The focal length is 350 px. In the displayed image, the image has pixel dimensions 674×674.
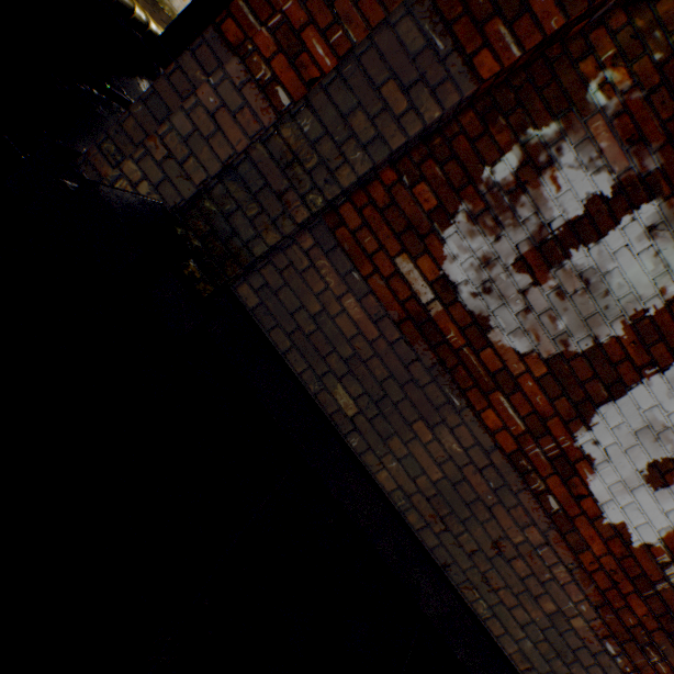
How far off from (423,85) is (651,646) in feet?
11.6

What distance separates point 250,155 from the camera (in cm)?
172

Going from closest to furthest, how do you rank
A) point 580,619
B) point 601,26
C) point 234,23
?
point 601,26
point 234,23
point 580,619

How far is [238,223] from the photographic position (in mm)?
1791

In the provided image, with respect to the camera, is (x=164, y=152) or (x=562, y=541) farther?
(x=562, y=541)

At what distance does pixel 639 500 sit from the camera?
2.02 metres

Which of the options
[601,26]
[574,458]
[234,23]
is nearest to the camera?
[601,26]

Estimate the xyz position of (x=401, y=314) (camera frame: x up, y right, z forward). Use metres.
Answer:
(0.13, 0.36, 1.97)

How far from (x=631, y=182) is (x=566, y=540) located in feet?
6.69

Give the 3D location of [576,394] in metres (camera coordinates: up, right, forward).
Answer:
(-0.32, 1.34, 1.94)

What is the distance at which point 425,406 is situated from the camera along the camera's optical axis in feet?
6.75

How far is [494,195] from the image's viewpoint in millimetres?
1795

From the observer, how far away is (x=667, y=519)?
2022 millimetres

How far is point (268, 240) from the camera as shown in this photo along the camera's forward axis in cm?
179

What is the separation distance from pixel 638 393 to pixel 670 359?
0.76 feet

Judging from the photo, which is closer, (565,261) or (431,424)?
(565,261)

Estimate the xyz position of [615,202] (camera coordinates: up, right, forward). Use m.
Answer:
(0.67, 1.39, 1.74)

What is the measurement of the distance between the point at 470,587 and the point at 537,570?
43 cm

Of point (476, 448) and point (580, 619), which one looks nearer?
point (476, 448)

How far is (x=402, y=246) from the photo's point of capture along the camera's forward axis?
1896 millimetres

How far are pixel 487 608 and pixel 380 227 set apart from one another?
98.9 inches

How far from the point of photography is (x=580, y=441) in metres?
1.99

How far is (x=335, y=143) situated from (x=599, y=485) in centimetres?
238
